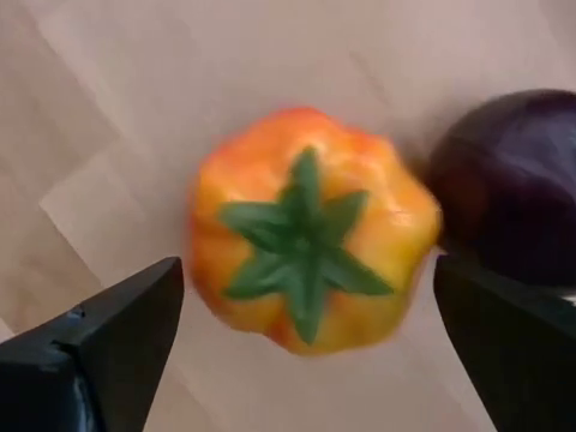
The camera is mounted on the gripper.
- Suppose this photo were printed on window glass so it reads correctly from indoors. Seen from indoors, is the orange pepper seen at x=304, y=228 to the left or right of the purple ball seen at x=551, y=186?
A. right
B. left
- B
- If every pixel's x is replaced by the image width minus x, which side of the purple ball seen at x=551, y=186 does the orange pepper seen at x=304, y=228 land on, right or left?
A. right
B. left
- A
